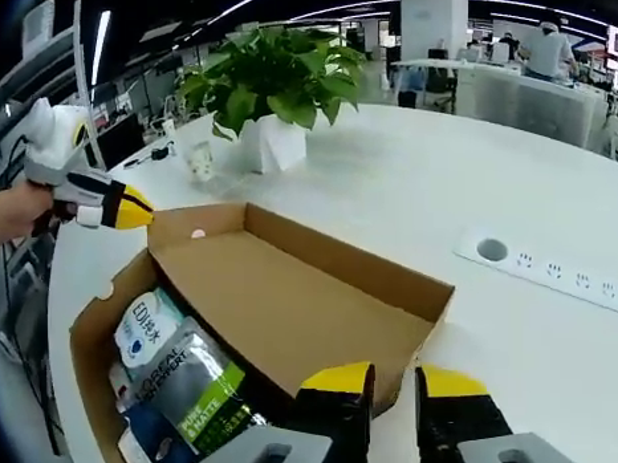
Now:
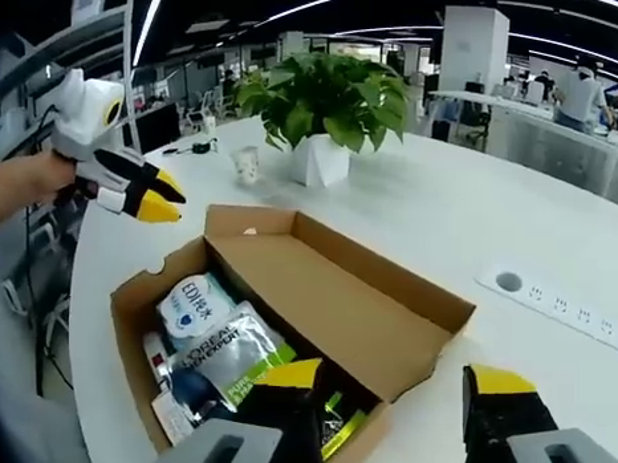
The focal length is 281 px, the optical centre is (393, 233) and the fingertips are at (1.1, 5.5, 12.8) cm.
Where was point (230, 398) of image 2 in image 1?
[185, 433]
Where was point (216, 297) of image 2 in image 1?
[164, 316]
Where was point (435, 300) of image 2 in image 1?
[408, 286]
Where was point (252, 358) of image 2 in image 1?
[201, 384]
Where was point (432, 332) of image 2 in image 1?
[408, 323]
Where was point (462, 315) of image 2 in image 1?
[440, 299]
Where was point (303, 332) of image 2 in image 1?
[238, 348]
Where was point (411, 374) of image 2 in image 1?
[392, 375]
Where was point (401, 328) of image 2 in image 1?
[371, 322]
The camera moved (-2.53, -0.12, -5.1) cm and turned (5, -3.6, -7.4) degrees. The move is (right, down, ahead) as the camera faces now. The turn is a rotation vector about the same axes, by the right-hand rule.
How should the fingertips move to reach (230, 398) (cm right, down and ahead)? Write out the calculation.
In image 1: (185, 433)
Lens distortion: too large to triangulate
Depth: about 16.1 cm
Right of the camera: about -12.5 cm
Down from the camera: about 12.7 cm
Offset = (right, down, depth) - fingertips = (-12.5, 12.7, 16.1) - (1.1, 5.5, 12.8) = (-13.6, 7.2, 3.3) cm
If I closed now, would that point be between the fingertips? no
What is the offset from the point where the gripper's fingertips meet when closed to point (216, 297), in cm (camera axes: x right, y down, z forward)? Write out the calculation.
In image 1: (164, 316)
Lens distortion: too large to triangulate
Depth: about 24.7 cm
Right of the camera: about -18.5 cm
Down from the camera: about 6.7 cm
Offset = (right, down, depth) - fingertips = (-18.5, 6.7, 24.7) - (1.1, 5.5, 12.8) = (-19.6, 1.2, 11.9) cm
If I closed now, would that point be between the fingertips? no
